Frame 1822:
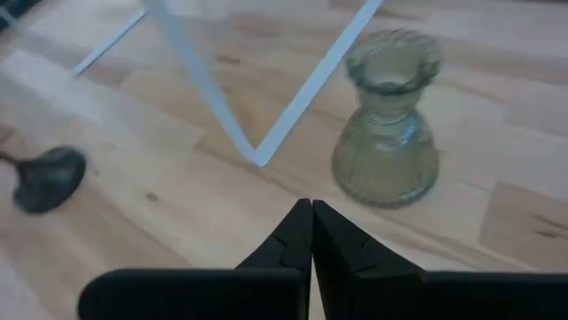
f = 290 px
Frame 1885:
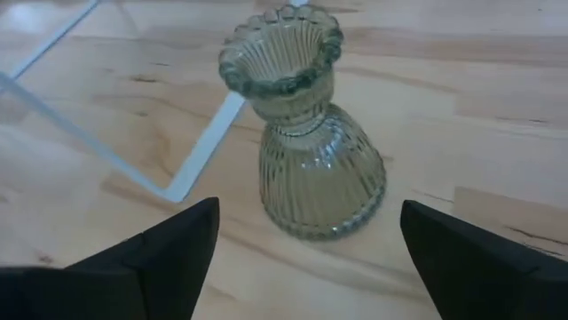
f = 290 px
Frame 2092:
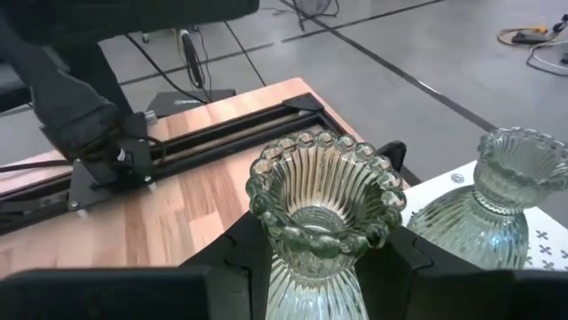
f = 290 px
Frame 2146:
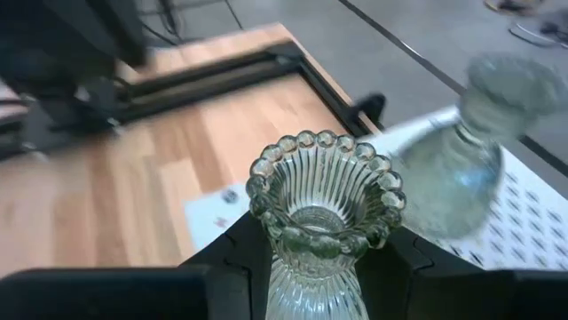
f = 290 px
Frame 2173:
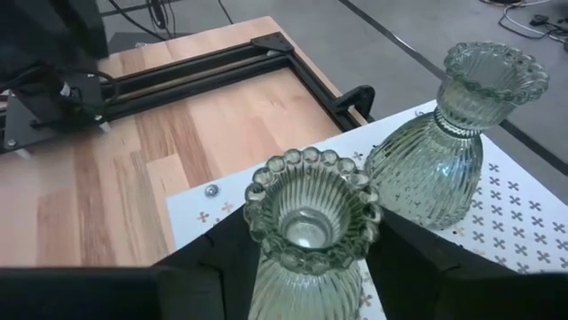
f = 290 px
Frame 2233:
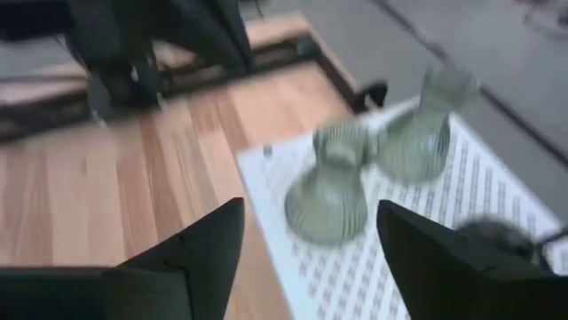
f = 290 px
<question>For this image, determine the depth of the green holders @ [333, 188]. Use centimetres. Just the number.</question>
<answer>21.1</answer>
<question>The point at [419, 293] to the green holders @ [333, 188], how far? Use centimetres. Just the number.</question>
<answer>13.6</answer>
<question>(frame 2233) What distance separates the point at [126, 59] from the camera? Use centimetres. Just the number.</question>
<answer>47.4</answer>
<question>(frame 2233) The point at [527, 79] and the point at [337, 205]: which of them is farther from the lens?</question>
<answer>point at [527, 79]</answer>
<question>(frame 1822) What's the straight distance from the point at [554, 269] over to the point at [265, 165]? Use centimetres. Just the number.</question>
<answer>18.1</answer>
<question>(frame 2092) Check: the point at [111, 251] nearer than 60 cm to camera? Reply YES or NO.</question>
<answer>YES</answer>
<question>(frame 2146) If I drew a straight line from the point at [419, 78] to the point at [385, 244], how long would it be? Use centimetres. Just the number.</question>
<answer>207.1</answer>
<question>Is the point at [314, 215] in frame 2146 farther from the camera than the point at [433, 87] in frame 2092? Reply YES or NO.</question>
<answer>NO</answer>
